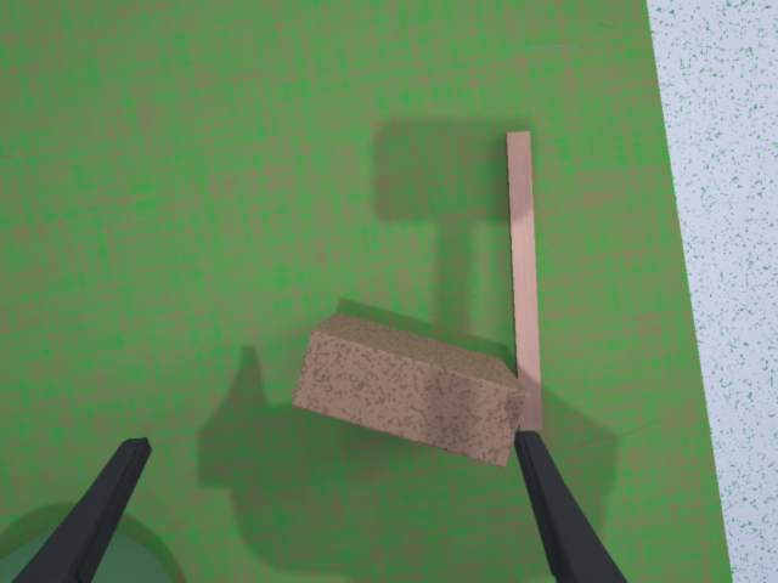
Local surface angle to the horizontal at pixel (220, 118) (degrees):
0 deg
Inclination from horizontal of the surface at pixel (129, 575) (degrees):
86 deg
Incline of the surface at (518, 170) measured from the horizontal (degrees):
0 deg
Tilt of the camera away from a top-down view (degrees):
5 deg
